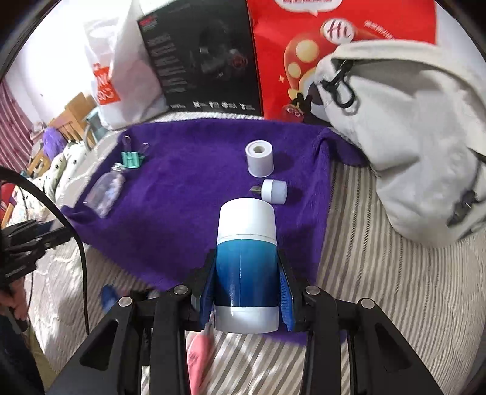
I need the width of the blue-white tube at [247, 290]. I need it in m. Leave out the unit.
0.032

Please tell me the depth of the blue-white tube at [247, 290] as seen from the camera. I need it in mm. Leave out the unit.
84

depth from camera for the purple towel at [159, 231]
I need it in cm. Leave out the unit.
19.0

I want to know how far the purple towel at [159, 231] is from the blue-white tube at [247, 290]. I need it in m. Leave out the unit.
0.144

